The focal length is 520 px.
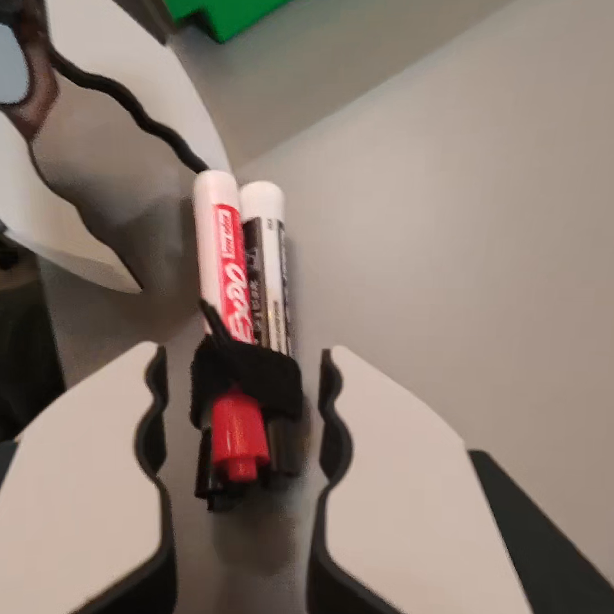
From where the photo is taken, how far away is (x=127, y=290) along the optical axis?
21.4 centimetres

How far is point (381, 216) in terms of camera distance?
0.746ft

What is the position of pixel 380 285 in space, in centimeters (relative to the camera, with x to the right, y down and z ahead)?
(2.7, -0.6, 21.2)

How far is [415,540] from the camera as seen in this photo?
0.07 m

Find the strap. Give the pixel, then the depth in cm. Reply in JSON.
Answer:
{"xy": [243, 380], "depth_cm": 16.0}

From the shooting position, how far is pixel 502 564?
0.237 feet

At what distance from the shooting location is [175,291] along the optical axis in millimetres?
234

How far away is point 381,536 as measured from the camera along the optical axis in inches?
2.93

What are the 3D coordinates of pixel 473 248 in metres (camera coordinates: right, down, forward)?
(0.061, -0.020, 0.211)

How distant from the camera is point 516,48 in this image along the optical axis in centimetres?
25.4

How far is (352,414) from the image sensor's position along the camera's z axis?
0.337 ft
